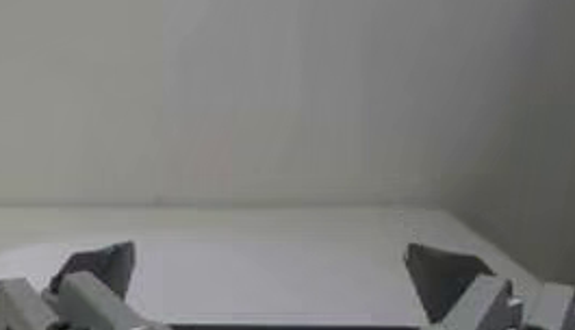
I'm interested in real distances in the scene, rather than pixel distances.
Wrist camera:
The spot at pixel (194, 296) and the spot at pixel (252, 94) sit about 275 mm from each other.
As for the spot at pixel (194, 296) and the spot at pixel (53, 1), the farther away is the spot at pixel (53, 1).
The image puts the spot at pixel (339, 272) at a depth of 547 mm.
